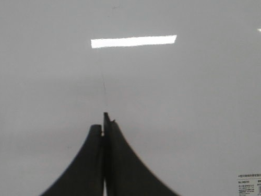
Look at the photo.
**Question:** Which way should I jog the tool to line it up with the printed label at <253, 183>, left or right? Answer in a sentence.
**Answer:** To bring the tool in line with the printed label at <253, 183>, nudge it right.

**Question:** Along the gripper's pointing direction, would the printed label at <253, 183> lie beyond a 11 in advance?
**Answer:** no

